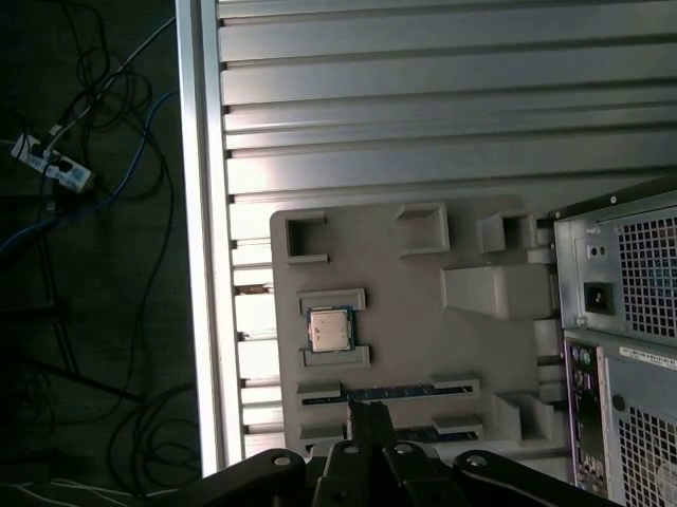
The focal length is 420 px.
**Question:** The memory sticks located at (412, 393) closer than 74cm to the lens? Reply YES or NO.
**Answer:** YES

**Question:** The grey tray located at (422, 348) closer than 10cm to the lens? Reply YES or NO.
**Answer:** NO

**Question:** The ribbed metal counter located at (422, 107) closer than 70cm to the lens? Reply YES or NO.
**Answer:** YES

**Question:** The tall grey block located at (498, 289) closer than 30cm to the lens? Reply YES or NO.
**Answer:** YES

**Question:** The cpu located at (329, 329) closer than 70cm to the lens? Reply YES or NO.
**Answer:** YES

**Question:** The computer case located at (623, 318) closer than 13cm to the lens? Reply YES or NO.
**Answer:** NO

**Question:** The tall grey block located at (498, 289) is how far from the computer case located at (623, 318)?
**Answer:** approximately 14.5cm

